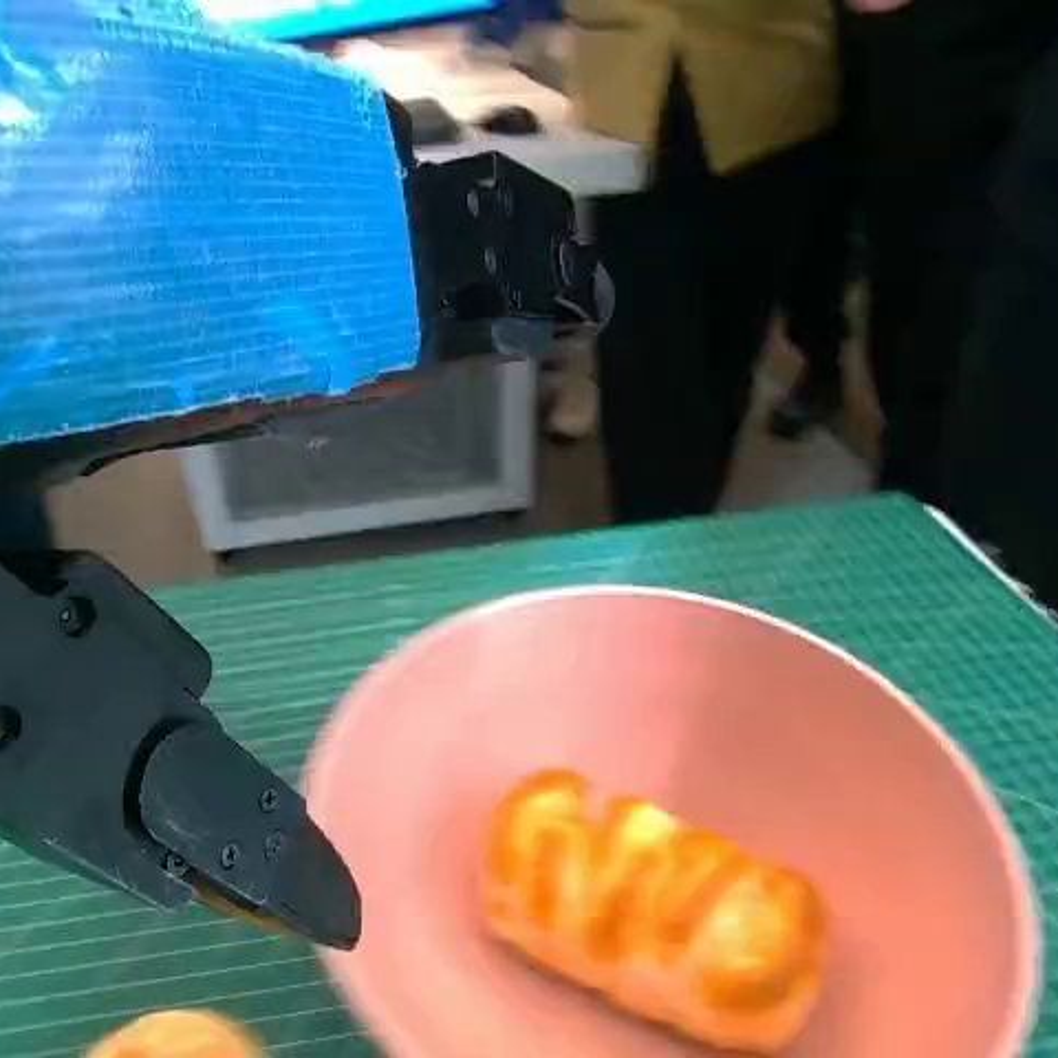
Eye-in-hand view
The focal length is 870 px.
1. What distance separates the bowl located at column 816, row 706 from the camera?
29.7 cm.
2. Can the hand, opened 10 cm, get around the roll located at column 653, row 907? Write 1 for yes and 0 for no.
1
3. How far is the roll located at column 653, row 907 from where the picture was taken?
26.4 cm.
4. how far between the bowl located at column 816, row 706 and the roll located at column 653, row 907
9.1 cm.
